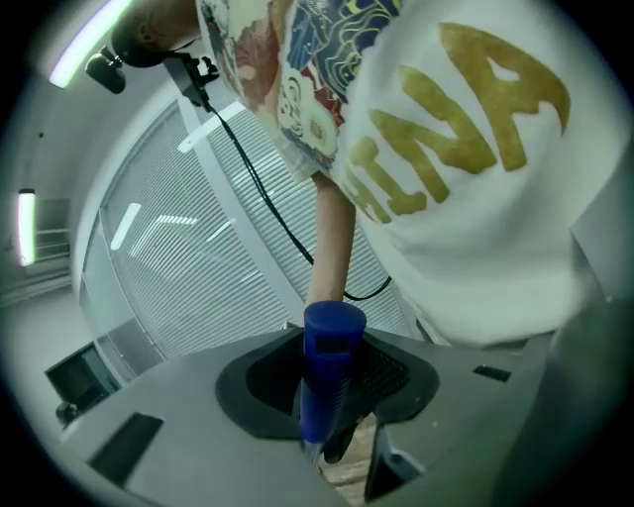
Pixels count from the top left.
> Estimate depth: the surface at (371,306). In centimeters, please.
It's roughly 77.2 centimeters from the lens.
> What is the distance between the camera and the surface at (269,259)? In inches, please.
Estimated at 27.7 inches.
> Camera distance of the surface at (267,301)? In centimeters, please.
It's about 73.3 centimeters away.
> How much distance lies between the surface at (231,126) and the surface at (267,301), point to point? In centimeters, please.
About 97.4 centimeters.
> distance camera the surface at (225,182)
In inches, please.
Maybe 25.0 inches.
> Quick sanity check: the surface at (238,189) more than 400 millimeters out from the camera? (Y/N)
Y
